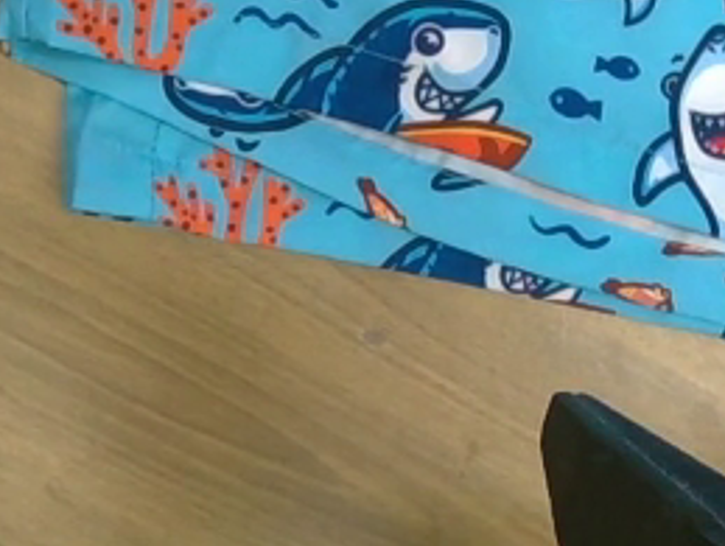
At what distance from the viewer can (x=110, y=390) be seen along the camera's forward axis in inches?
12.68

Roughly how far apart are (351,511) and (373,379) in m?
0.042

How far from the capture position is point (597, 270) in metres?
0.342

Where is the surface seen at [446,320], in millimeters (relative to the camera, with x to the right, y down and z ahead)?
(25, 15, 341)

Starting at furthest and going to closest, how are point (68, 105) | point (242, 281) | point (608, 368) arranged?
point (608, 368) > point (242, 281) > point (68, 105)

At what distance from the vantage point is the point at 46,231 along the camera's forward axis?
1.028 ft

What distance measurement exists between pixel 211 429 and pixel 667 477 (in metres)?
0.232

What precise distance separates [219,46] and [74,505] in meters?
0.142

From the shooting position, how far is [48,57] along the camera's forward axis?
30.2cm

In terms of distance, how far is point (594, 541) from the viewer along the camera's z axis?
0.130m

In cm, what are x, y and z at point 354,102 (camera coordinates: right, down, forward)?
(-0.3, -5.0, 32.0)

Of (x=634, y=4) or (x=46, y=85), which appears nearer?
(x=46, y=85)

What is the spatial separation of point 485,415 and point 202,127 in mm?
125

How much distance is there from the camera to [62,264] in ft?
1.034

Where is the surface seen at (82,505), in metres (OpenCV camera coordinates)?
(-0.084, 0.070, 0.324)

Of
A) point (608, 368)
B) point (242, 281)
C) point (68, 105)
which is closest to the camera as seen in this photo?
point (68, 105)

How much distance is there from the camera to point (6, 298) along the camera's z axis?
1.027ft

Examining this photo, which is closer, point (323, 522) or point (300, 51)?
point (300, 51)

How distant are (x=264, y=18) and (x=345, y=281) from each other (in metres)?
0.081

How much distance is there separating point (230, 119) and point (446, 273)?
0.080 metres

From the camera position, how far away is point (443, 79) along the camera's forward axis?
32.0cm

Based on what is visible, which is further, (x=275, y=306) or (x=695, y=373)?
(x=695, y=373)

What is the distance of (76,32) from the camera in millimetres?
289
